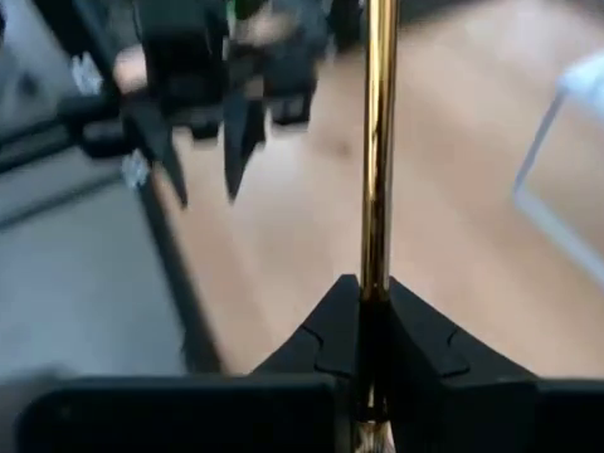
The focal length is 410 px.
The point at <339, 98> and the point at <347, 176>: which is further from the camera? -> the point at <339, 98>
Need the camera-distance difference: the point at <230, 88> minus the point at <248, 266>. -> -11.8 cm
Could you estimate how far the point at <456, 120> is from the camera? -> 52.1 cm
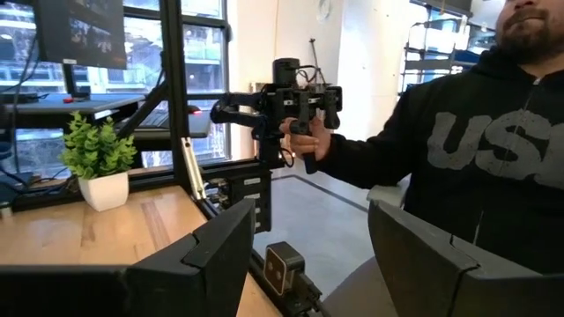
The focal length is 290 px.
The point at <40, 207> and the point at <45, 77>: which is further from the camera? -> the point at <45, 77>
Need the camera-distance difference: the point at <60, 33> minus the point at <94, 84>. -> -200.3 cm
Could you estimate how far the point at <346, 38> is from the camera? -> 322.6 cm
